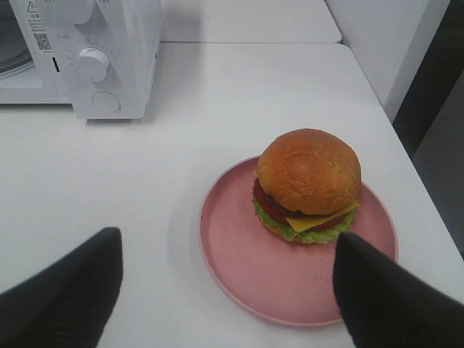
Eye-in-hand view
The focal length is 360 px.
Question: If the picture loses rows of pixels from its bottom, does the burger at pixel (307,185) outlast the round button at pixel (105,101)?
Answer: no

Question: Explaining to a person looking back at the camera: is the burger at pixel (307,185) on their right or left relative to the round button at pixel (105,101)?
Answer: left

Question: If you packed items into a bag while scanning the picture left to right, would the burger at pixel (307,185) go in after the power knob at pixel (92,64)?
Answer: yes

